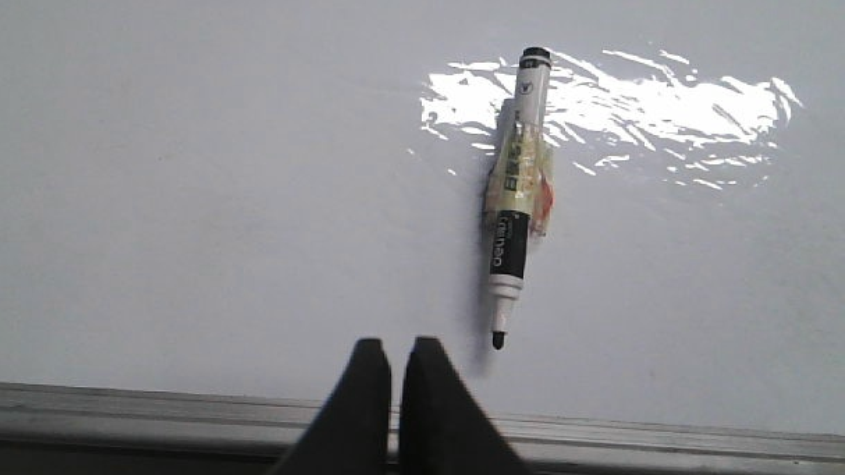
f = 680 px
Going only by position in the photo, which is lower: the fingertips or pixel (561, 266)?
the fingertips
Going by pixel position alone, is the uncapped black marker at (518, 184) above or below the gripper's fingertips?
above
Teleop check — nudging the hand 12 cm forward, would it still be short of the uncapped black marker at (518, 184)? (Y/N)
Y
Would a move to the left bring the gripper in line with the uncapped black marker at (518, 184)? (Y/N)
N
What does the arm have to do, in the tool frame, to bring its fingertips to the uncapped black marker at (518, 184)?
5.3 cm right; 2.8 cm down; 17.7 cm forward
